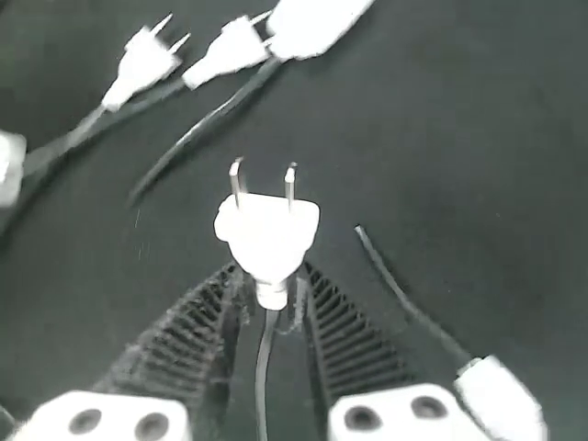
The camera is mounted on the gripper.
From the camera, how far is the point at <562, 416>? approximately 316 millimeters
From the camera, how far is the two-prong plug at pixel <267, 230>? approximately 117 millimeters
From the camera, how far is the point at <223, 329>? approximately 98 millimeters
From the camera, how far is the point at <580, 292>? approximately 291 millimeters
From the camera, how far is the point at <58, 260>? approximately 242 millimeters
